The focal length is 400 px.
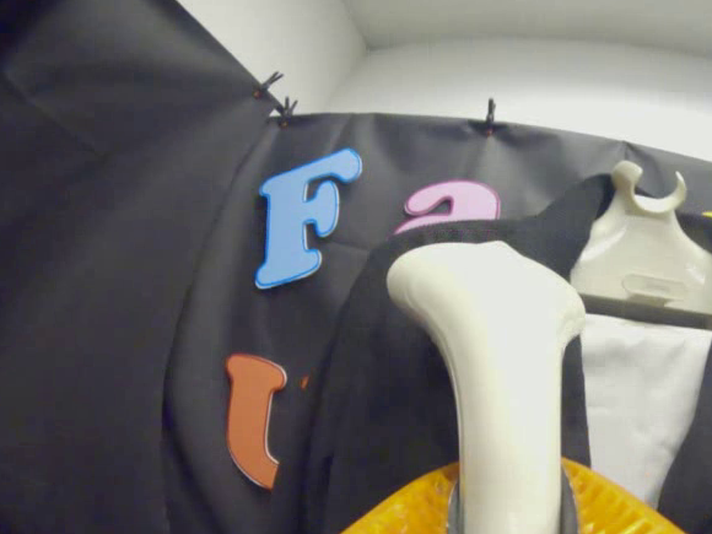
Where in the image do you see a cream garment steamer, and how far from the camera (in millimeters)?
(508,432), 98 millimeters

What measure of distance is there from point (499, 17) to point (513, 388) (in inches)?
76.48

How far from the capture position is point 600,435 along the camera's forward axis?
15.6cm

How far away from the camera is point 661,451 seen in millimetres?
137

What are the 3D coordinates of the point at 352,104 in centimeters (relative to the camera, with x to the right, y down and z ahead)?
(-7.6, -76.9, 155.0)

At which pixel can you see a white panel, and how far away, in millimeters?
(643, 403), 156 millimeters

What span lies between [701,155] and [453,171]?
25.96 inches

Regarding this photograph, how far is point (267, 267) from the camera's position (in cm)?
80.0

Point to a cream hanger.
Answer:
[648,262]

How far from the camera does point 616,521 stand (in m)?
0.07

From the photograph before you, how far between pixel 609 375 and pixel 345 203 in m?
0.70

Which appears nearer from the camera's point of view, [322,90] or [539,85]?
[539,85]

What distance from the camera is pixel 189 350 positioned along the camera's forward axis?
2.394 ft

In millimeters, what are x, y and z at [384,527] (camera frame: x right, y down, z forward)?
(0, 80, 87)

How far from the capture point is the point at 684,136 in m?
0.76

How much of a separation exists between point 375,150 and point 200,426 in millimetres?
757

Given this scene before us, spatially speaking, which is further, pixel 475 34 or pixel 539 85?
pixel 475 34

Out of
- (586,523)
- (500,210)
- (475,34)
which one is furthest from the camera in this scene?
(475,34)

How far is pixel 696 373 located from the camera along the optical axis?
5.83 inches

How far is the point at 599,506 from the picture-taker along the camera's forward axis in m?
0.08
